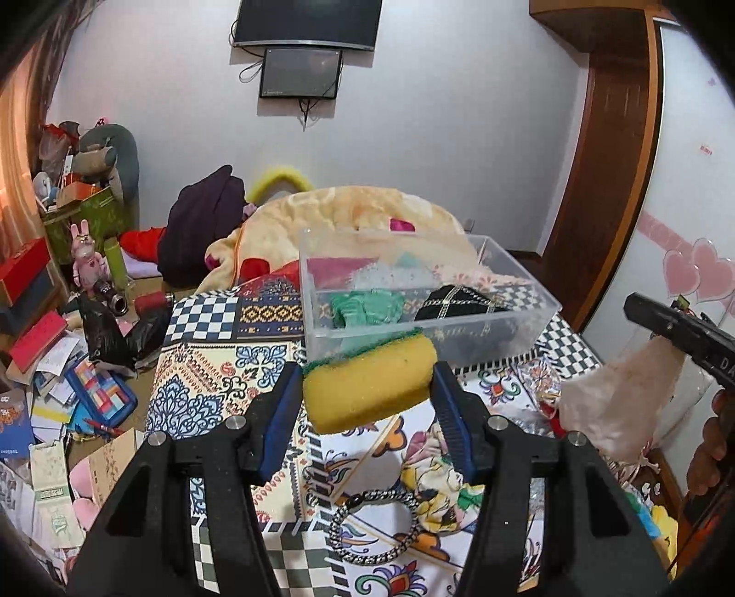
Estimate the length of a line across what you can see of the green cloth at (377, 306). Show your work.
True size ≈ 7.7 cm
Edges: (331, 311), (403, 304)
Apparent size = sqrt((403 - 331)^2 + (311 - 304)^2) = 72 px
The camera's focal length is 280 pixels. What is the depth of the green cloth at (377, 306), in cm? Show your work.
Distance = focal length * true size / apparent size = 280 * 7.7 / 72 = 29.9 cm
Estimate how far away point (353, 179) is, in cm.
153.9
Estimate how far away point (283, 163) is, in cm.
138.0
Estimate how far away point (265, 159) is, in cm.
133.7
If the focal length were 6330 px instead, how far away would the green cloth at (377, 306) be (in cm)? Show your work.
Distance = focal length * true size / apparent size = 6330 * 7.7 / 72 = 677.0 cm
